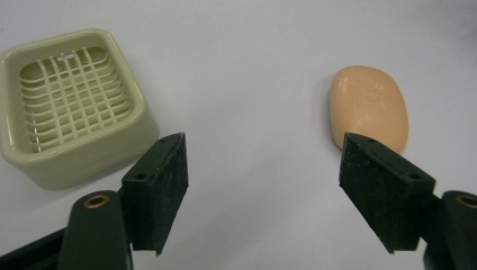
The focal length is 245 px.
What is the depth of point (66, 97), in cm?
18.3
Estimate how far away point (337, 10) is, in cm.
30.1
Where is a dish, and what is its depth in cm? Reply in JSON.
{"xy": [70, 104], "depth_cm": 17.9}
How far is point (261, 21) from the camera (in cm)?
28.0
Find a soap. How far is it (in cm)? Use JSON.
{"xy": [370, 106], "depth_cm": 17.9}
